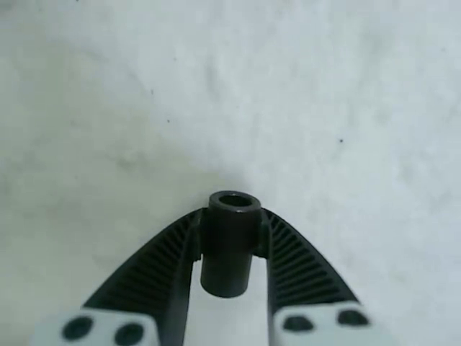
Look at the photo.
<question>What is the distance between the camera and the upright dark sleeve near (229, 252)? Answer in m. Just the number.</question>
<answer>0.114</answer>
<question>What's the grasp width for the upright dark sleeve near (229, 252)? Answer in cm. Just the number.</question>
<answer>2.2</answer>
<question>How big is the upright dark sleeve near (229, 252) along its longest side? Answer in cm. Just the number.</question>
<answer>3.8</answer>
